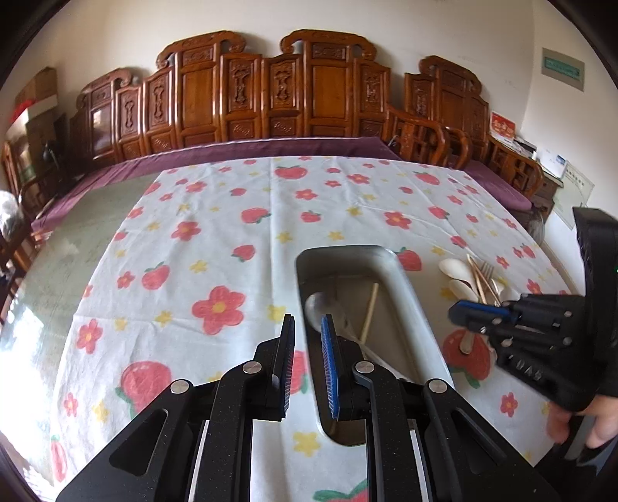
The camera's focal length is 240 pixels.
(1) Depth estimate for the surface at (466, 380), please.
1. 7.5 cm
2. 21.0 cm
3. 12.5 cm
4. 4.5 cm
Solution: 2
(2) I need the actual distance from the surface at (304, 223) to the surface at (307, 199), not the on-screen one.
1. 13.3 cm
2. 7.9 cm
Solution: 2
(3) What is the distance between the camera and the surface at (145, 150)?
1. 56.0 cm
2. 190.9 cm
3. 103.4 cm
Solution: 3
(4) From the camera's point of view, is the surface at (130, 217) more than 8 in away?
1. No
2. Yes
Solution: 2
